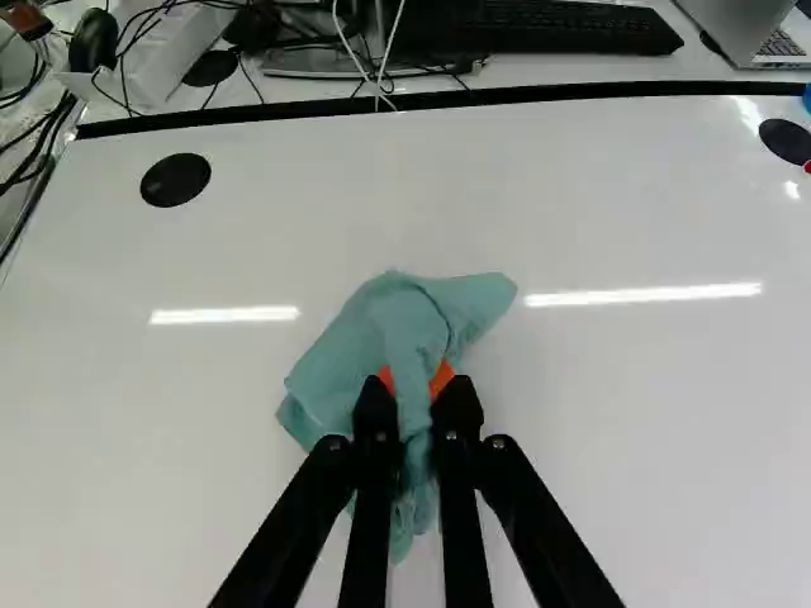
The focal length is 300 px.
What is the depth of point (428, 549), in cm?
24.0
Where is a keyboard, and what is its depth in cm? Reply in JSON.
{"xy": [570, 23], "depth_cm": 43.6}
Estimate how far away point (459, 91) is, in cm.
42.9
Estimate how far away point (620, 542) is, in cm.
23.8
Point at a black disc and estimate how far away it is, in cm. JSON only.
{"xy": [176, 180], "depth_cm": 38.5}
